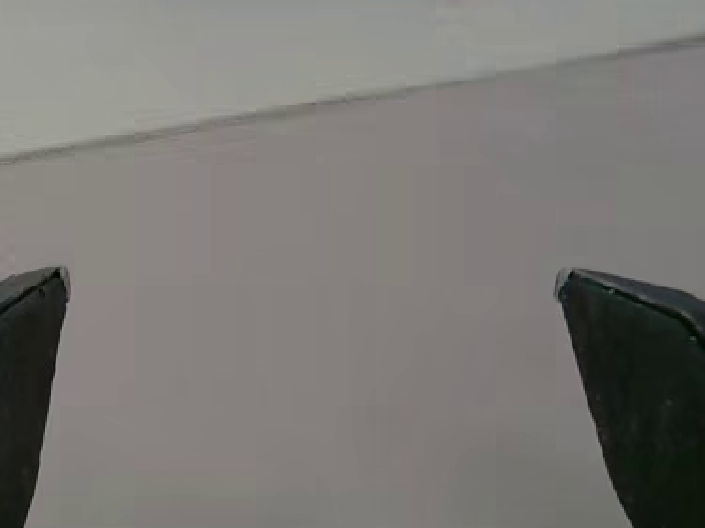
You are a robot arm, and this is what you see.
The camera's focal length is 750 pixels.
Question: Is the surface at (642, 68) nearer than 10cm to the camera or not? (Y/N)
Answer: N

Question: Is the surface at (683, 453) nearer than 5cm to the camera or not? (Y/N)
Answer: N

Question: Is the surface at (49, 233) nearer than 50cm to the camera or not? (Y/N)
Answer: Y

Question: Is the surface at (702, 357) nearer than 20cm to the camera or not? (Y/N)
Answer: Y

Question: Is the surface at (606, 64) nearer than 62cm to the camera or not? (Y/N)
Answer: Y

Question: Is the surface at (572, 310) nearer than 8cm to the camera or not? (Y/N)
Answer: N

